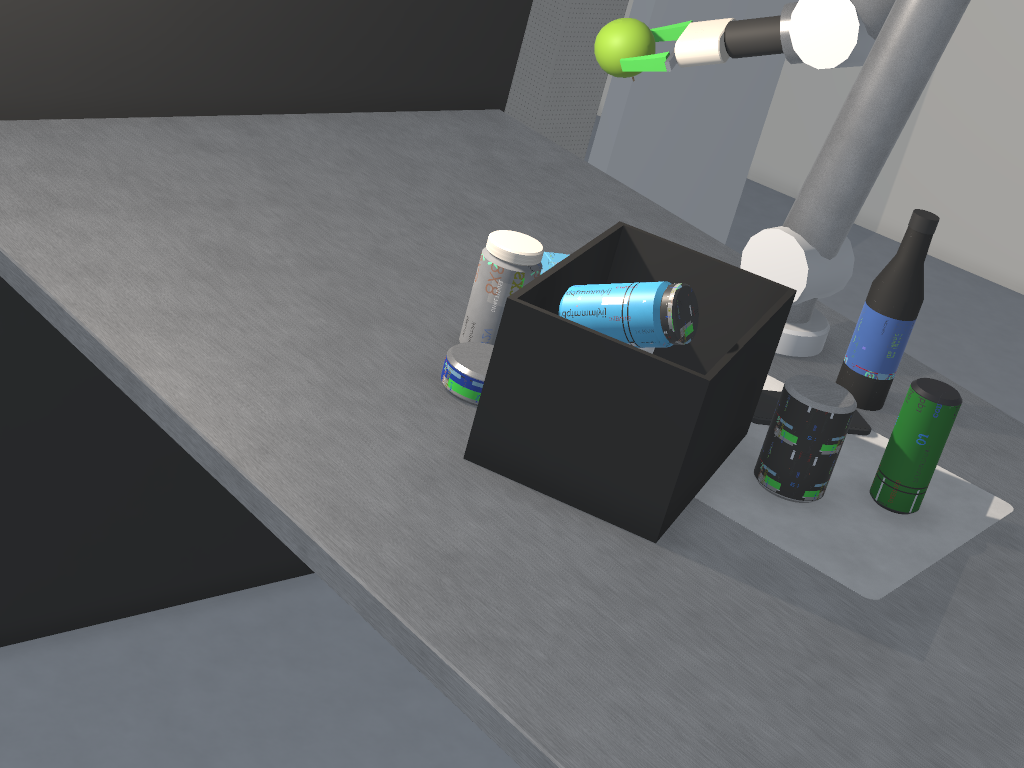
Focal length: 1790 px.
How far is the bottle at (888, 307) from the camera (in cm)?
195.9
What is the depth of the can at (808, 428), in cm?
177.6
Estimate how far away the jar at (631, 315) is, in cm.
165.4
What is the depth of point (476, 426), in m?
1.668
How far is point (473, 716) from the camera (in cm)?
136.9
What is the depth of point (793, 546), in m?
1.693
